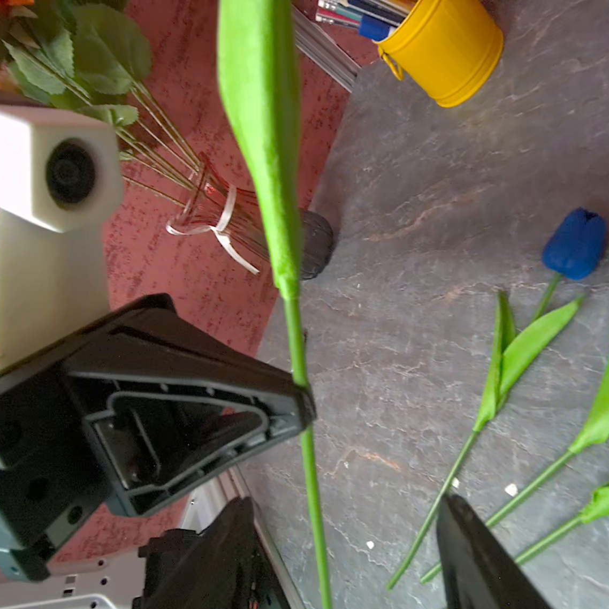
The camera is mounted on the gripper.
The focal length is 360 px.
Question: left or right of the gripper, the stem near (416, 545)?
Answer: In the photo, the stem near (416, 545) is found to the right of the gripper.

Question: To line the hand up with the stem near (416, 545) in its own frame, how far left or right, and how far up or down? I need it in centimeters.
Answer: In the gripper's frame, pointing the fingers straight at the stem near (416, 545) calls for a shift of 6.5 centimeters right and 21.8 centimeters down.

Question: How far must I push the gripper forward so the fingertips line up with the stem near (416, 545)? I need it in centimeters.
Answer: The approach depth from the fingertips to the stem near (416, 545) is about 13.4 centimeters.

